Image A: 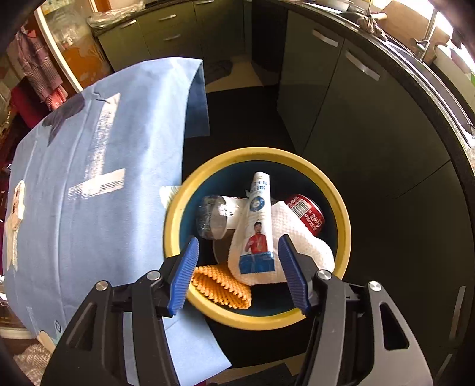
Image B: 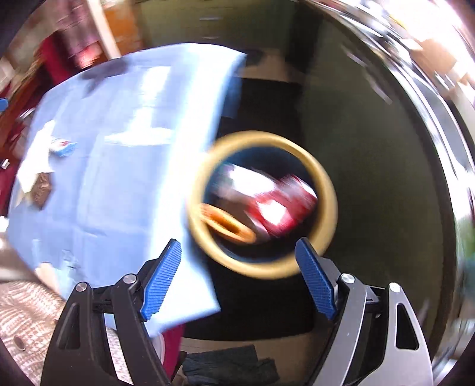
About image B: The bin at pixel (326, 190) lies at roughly 0.277 m from the camera.
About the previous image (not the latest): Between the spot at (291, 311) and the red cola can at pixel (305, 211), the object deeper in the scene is the red cola can at pixel (305, 211).
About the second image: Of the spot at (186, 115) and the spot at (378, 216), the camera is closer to the spot at (186, 115).
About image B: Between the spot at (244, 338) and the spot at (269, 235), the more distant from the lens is the spot at (244, 338).
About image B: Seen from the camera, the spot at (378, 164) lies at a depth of 0.370 m.
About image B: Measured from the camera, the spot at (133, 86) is 0.294 m away.
